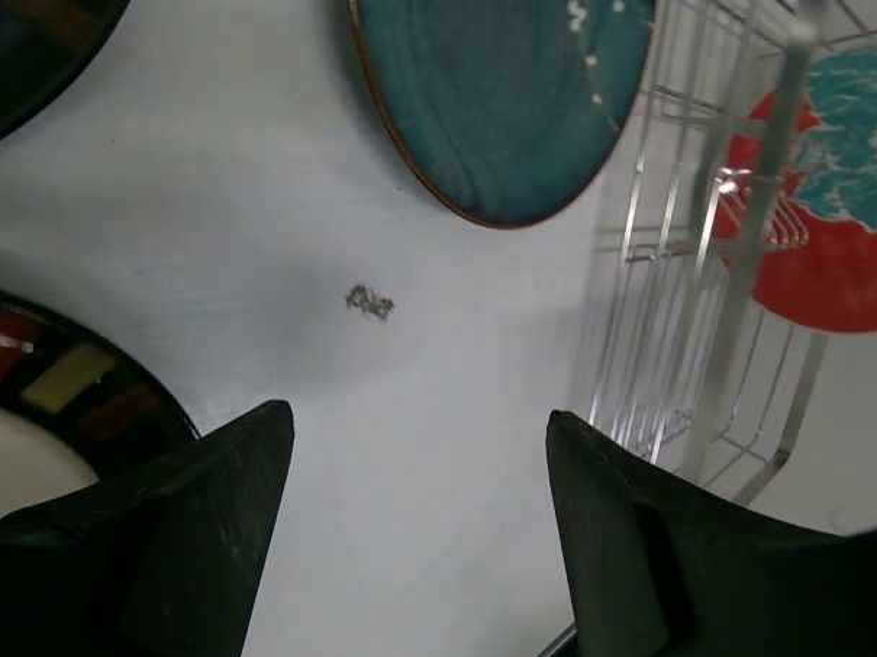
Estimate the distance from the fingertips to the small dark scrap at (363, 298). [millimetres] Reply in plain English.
The small dark scrap at (363, 298) is located 125 mm from the end effector's fingertips.

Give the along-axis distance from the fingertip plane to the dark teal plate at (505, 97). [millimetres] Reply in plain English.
The remaining forward travel before the fingers are even with the dark teal plate at (505, 97) is 194 mm.

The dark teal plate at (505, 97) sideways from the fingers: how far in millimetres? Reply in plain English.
Compared with the fingertips, the dark teal plate at (505, 97) sits off to the side by 37 mm right.

